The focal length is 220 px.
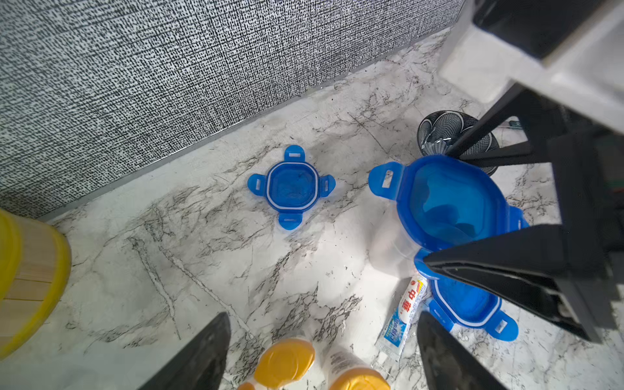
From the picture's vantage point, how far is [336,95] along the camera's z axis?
40.1 centimetres

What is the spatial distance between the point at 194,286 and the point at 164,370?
229 mm

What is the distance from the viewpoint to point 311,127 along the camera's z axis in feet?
1.21

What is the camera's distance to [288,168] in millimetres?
332

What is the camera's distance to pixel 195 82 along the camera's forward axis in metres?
0.32

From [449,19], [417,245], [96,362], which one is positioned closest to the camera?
[417,245]

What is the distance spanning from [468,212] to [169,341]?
0.32 metres

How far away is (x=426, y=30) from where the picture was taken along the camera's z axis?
19.67 inches

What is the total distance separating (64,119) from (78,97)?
3.3 cm

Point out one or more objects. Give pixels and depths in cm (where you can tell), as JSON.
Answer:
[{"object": "cup", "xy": [388, 246]}, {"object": "orange-capped bottles", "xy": [285, 361], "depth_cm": 14.5}]

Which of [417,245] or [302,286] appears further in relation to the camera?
[302,286]

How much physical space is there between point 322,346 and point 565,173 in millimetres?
247

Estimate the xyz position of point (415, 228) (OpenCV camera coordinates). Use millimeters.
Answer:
(70, 20, 157)

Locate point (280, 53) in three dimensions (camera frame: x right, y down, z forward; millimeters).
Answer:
(-63, -222, 356)

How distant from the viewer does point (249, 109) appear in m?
0.38

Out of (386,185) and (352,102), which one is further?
(352,102)

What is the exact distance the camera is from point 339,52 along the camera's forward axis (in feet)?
1.37

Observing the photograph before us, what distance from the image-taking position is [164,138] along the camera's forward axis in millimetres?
340
